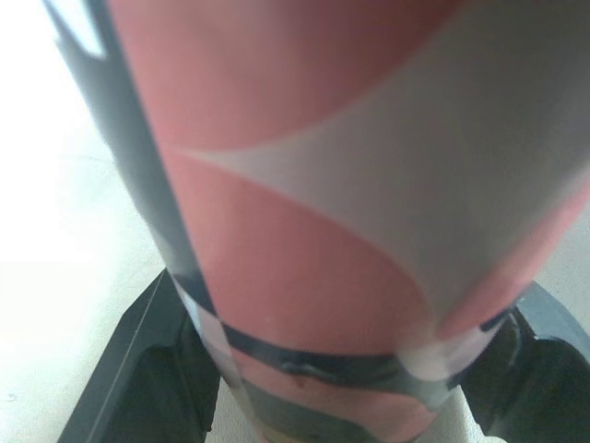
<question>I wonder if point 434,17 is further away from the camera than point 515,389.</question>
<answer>No</answer>
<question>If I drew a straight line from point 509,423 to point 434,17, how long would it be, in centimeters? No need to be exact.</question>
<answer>7</answer>
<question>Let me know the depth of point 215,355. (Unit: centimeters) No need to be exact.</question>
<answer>6</answer>
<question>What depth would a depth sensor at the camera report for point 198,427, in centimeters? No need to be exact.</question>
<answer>7</answer>
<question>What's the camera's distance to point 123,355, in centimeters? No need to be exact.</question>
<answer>6</answer>
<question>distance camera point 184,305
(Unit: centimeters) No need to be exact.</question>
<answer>7</answer>
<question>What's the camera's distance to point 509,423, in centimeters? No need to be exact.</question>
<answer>6</answer>
